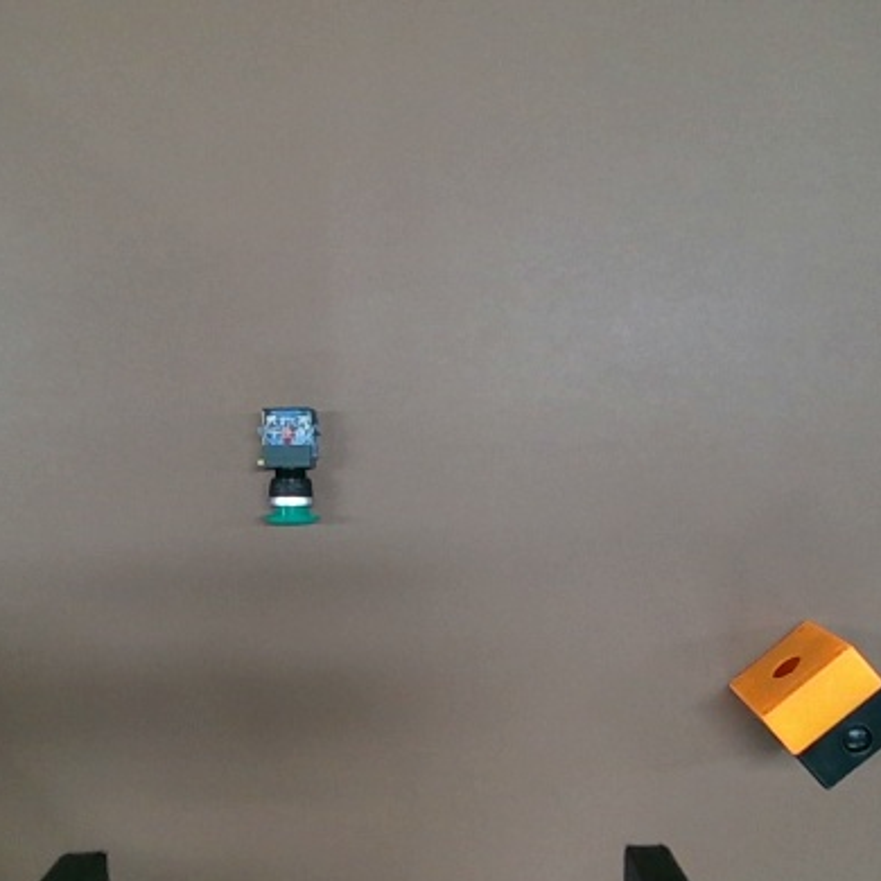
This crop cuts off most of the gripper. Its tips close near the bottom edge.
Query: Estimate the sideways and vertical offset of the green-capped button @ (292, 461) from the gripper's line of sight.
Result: Left by 2.9in / up by 2.6in.
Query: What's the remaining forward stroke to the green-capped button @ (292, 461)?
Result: ~17.2in.
